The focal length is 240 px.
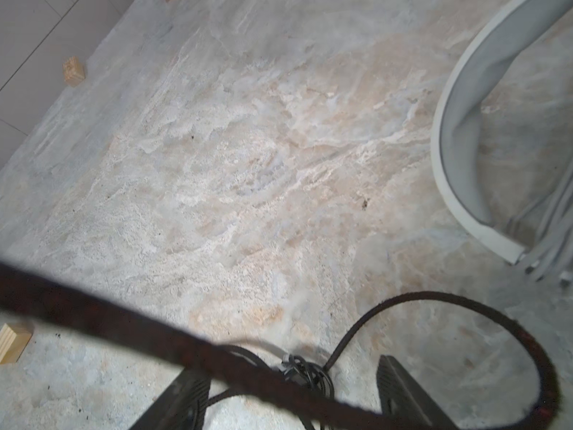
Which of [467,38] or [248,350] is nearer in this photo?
[248,350]

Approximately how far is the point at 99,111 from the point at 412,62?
455mm

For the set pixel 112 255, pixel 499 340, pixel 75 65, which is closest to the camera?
pixel 499 340

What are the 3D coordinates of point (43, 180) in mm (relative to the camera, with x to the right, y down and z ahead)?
(-370, -49, 384)

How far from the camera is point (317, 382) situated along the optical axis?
0.164 m

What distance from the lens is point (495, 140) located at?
0.196 m

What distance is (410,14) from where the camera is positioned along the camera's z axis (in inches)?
10.98

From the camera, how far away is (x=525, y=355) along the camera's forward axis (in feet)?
0.459

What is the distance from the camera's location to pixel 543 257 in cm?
11.8

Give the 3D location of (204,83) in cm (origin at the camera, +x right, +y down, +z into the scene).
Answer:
(-11.2, -16.8, 34.9)

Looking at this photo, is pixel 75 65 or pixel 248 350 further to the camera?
pixel 75 65

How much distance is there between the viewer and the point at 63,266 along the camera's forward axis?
0.978ft

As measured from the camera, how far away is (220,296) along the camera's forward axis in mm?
218

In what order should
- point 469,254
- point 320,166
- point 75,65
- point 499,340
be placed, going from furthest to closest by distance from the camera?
point 75,65, point 320,166, point 469,254, point 499,340

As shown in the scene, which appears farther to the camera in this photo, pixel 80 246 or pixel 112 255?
pixel 80 246

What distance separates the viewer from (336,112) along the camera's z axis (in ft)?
0.847

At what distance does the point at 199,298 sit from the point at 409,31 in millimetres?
334

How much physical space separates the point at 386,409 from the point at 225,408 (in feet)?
0.495

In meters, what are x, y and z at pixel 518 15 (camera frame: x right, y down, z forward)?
(0.137, -0.110, 0.150)

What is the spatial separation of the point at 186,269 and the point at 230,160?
0.119 m

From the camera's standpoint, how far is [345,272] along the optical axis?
0.192m

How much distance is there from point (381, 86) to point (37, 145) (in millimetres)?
549

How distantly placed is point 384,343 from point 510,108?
206 millimetres
